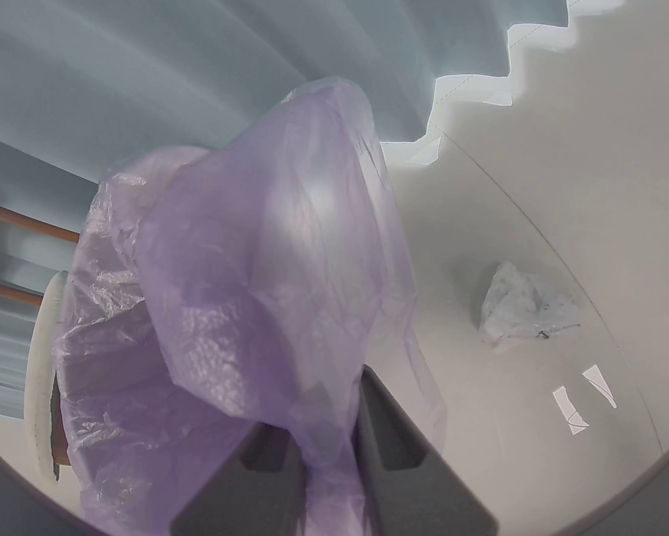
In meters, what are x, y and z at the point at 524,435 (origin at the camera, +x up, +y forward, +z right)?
(-0.222, 0.255, 0.242)

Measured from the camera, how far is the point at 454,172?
0.396 metres

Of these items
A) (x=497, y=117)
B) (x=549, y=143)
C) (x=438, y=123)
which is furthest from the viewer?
(x=438, y=123)

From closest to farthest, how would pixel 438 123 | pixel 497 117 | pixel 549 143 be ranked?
1. pixel 549 143
2. pixel 497 117
3. pixel 438 123

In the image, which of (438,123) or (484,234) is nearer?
(484,234)

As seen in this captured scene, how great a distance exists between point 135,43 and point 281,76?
0.202m

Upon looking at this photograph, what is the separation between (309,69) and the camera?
31.5 cm

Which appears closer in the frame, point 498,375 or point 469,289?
point 498,375

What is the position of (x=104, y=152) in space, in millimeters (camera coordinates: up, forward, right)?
(162, 280, -345)

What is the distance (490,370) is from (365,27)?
0.466 m

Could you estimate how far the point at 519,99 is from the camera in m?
0.331

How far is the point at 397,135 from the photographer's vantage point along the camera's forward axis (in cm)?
41.9

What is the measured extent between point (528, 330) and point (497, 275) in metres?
0.076

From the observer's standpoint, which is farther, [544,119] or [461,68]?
[461,68]

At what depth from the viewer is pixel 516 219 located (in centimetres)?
32.3

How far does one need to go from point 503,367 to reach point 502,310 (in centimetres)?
9.3

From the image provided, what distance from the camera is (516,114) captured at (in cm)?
33.3

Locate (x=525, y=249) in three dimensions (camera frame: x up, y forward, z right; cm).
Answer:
(2.1, 30.9, 26.6)

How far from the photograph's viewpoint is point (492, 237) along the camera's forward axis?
0.341m

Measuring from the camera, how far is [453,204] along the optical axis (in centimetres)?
38.8

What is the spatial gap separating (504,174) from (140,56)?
1.643 feet

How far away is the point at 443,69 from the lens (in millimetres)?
379

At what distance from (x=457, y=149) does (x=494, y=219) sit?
14.9 centimetres
